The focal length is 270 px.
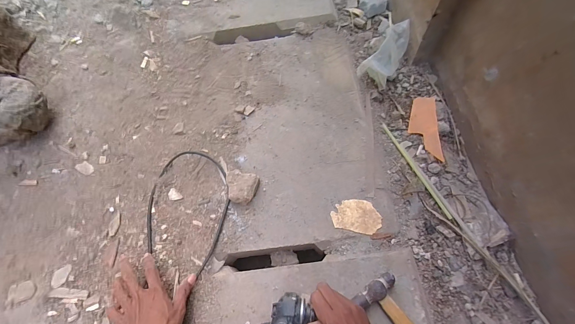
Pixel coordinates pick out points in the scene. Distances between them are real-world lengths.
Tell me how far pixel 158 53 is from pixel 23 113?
0.340 m

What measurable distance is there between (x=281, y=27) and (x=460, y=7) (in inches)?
16.99

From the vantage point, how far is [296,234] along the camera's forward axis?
1.786 feet

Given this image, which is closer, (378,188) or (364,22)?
(378,188)

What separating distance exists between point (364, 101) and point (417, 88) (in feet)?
0.450

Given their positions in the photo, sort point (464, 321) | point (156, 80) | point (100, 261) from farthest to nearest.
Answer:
1. point (156, 80)
2. point (100, 261)
3. point (464, 321)

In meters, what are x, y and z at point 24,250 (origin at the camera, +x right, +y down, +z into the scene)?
(-0.496, 0.167, 0.518)

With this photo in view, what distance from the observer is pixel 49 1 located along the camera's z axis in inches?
30.69

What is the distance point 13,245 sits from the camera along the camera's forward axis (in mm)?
518

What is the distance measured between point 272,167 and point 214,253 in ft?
0.690

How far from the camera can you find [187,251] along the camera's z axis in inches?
21.26

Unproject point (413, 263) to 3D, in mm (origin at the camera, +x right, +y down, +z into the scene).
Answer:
(232, 187, 506)

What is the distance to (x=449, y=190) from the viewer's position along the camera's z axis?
56.9cm

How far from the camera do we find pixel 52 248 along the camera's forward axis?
1.729 feet

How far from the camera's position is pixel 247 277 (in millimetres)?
516

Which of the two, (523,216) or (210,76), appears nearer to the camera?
(523,216)

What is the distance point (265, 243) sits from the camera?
1.781 feet

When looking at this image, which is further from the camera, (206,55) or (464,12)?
(206,55)

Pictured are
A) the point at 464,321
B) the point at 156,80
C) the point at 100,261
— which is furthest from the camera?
the point at 156,80

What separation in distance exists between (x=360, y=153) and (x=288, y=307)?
343 mm

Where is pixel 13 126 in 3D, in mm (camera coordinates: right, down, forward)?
(-529, -68, 530)

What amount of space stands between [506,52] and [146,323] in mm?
712

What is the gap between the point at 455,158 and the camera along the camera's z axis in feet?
1.953
